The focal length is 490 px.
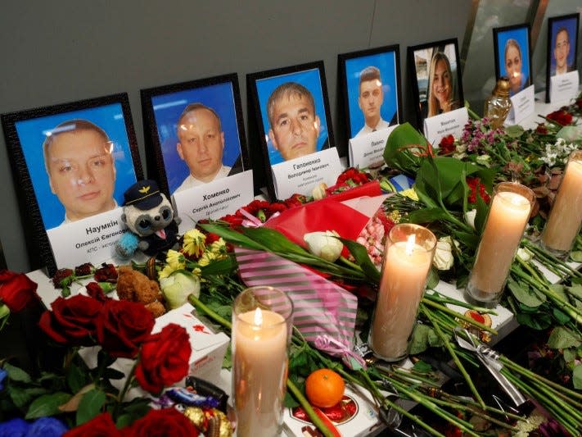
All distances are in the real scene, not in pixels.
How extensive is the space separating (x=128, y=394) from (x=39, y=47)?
0.64 metres

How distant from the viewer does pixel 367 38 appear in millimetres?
1489

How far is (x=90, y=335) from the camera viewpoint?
0.61 m

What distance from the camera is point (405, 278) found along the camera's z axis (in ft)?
2.74

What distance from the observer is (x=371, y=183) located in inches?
42.6

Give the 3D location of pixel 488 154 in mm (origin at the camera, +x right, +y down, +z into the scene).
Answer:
(623, -202, 1548)

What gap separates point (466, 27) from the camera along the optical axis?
6.12 feet

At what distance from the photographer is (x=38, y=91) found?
3.04 ft

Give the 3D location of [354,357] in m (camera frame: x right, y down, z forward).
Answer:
(0.11, 0.25, 0.87)

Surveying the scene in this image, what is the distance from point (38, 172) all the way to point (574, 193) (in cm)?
118

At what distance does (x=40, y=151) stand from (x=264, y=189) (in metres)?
0.59

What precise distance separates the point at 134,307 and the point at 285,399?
1.09 feet

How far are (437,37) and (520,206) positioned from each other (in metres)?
0.99

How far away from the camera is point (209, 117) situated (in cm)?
117

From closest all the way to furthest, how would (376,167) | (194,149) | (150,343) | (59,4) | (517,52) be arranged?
(150,343)
(59,4)
(194,149)
(376,167)
(517,52)

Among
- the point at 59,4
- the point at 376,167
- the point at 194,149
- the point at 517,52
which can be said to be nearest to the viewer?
the point at 59,4

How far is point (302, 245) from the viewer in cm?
96

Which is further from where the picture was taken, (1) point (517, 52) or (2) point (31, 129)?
(1) point (517, 52)

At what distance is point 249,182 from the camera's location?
49.5 inches

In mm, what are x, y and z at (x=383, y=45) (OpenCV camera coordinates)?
(293, -546, 1551)

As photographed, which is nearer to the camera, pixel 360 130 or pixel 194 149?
pixel 194 149

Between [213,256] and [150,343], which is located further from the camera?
[213,256]

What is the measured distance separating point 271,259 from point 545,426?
0.66 m
